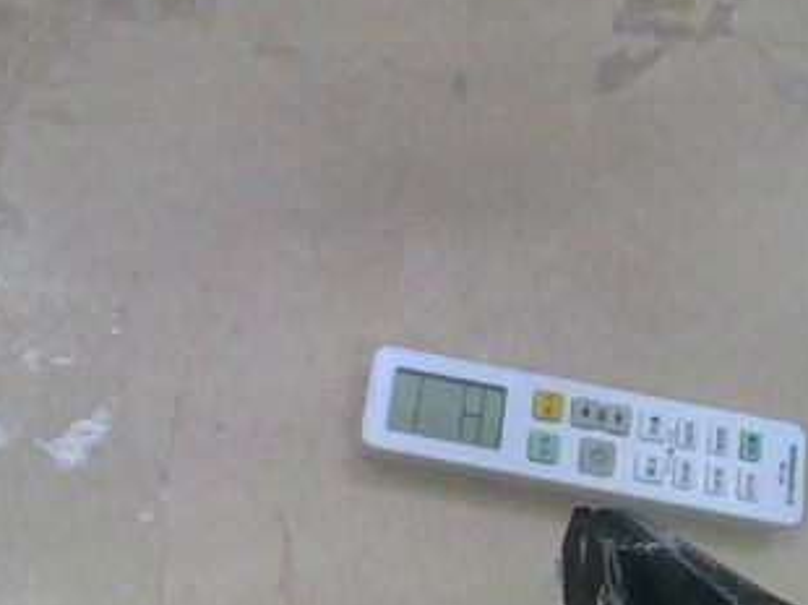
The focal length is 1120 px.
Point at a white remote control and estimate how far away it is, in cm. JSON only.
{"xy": [504, 423], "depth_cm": 36.6}
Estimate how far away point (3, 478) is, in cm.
36.6
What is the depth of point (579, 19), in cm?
43.6
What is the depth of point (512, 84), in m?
0.425
